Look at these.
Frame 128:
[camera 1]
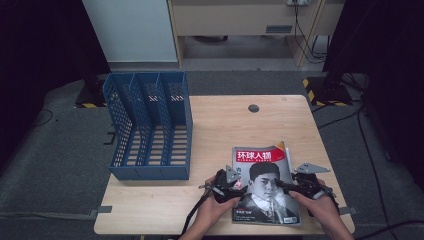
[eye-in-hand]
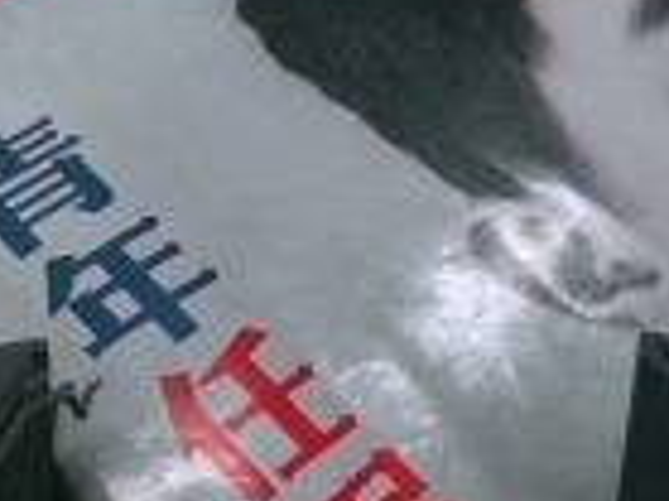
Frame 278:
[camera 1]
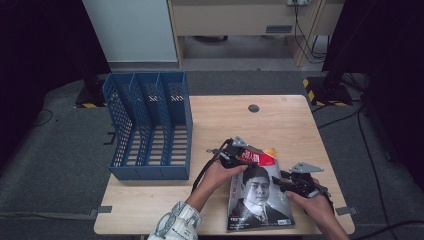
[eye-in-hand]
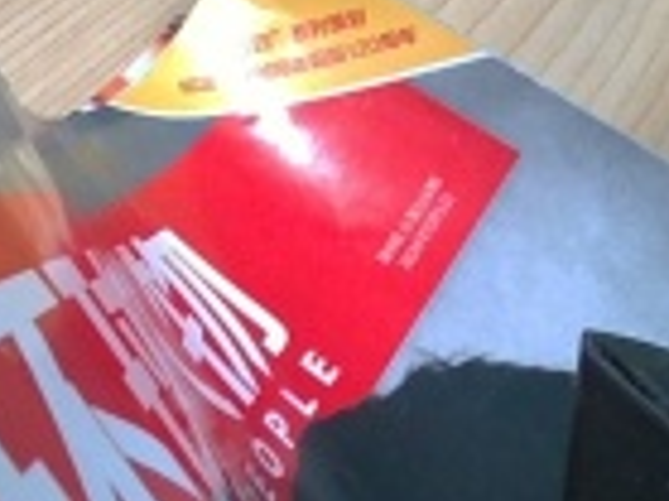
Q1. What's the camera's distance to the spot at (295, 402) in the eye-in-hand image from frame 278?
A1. 15.4 cm

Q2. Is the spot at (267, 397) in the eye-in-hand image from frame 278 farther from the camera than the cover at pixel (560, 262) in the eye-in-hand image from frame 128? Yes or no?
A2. Yes

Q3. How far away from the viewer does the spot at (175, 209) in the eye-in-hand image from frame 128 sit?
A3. 12.4 cm

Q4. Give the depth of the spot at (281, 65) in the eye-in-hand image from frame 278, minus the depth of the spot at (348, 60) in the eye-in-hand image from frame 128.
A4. 4.8 cm

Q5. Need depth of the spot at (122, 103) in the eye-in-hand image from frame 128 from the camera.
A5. 13.2 cm

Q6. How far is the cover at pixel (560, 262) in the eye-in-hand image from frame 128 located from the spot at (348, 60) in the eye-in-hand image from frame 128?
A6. 3.9 cm

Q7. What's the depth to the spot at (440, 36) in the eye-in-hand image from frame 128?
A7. 14.4 cm

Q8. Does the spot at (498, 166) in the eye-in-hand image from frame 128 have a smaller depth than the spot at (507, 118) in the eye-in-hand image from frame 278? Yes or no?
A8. Yes

